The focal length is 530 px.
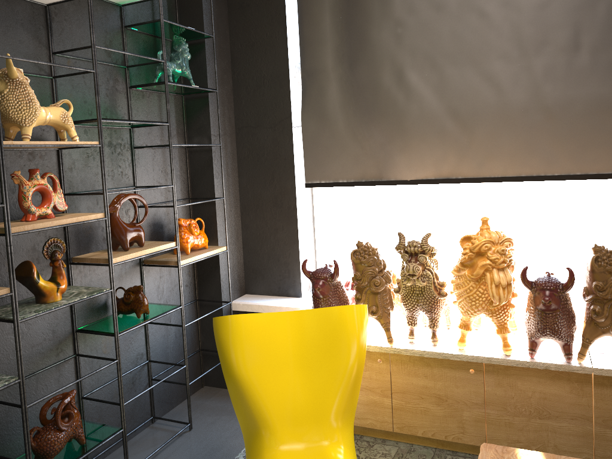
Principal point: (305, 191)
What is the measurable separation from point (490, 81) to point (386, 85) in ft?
1.92

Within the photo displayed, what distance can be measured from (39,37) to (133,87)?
0.59 metres

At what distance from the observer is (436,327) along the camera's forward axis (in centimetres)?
262

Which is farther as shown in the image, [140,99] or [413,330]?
[140,99]

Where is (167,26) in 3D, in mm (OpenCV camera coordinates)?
(-783, -932, 2992)

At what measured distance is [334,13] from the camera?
10.9 feet

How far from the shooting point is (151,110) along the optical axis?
314 centimetres

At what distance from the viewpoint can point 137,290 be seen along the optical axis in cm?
273

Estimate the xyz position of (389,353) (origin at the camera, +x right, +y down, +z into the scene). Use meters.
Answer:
(0.42, 0.83, 2.69)

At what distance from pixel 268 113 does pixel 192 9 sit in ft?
2.64

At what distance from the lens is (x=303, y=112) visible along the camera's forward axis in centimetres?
343

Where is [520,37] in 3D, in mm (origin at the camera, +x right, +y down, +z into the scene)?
(1169, -839, 2884)

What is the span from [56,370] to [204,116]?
1.69 meters

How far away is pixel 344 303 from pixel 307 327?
0.64 m

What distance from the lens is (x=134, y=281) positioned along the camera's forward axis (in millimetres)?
2980

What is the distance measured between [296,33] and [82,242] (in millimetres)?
1917

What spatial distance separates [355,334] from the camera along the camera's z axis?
213 cm

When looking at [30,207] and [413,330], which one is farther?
[413,330]

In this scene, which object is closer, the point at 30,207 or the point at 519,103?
the point at 30,207

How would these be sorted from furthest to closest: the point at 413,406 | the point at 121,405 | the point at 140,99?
the point at 140,99 > the point at 413,406 > the point at 121,405

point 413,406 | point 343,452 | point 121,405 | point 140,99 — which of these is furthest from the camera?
point 140,99

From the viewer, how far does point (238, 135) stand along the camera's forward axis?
12.0ft

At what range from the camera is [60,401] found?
228cm
